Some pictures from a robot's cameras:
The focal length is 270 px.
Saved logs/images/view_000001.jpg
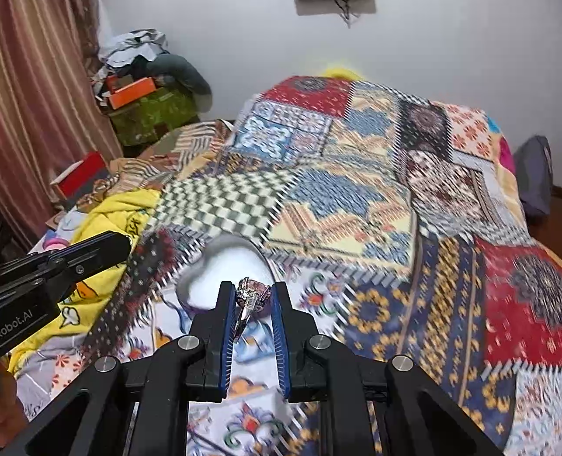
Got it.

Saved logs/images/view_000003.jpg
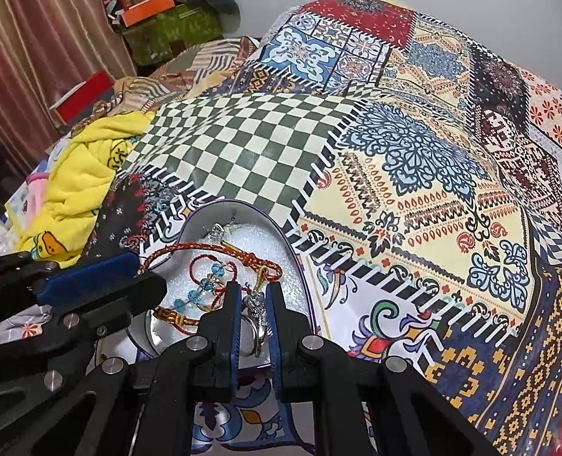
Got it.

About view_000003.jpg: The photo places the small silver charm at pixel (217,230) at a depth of 158 mm.
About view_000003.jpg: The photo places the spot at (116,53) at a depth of 1182 mm.
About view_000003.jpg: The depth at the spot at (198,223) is 154 mm.
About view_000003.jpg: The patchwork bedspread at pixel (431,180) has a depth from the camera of 162 mm.
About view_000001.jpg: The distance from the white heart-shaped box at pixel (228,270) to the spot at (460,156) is 599 mm.
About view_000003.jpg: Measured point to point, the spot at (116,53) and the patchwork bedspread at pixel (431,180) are 1835 mm apart.
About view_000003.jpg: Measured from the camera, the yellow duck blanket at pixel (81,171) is 346 mm away.
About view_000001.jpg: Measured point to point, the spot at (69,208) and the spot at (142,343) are 1061 mm apart.
